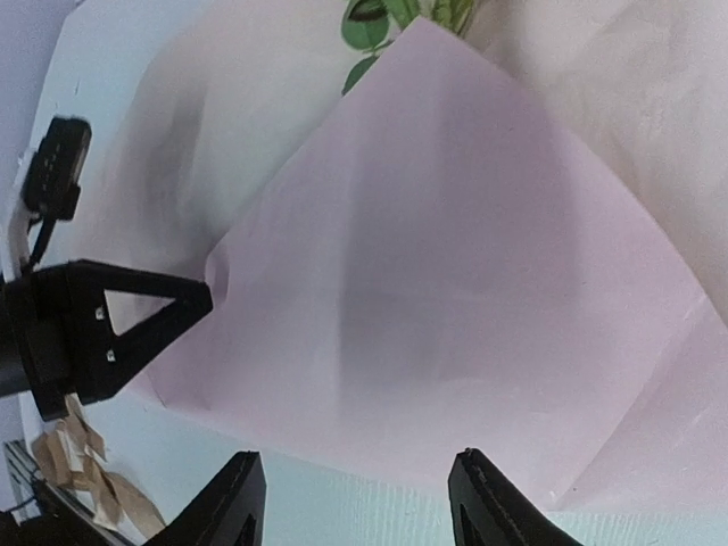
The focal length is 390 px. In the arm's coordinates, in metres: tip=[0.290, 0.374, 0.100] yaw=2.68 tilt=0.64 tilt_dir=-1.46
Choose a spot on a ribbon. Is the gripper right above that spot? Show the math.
Ribbon: pixel (81, 478)
Spot straight below the gripper: (437, 387)
Gap right in the picture ≈ -0.394 m
Gap up in the picture ≈ -0.170 m
Picture right, in the arm's axes = (cos(yaw), sin(yaw)) = (cos(2.68), sin(2.68)) = (-0.895, 0.445)
Picture up, in the arm's axes = (-sin(yaw), cos(yaw)) = (-0.445, -0.895)
Move = gap right × picture right + gap up × picture up = -0.394 × (-0.895, 0.445) + (-0.170) × (-0.445, -0.895) = (0.428, -0.023) m
Target = tip + move = (0.290, 0.374) + (0.428, -0.023) = (0.718, 0.351) m
Length of the move = √(0.428² + (-0.023)²) = 0.429 m
Lined up (within 0.02 m)? 0.429 ≥ 0.02, so no
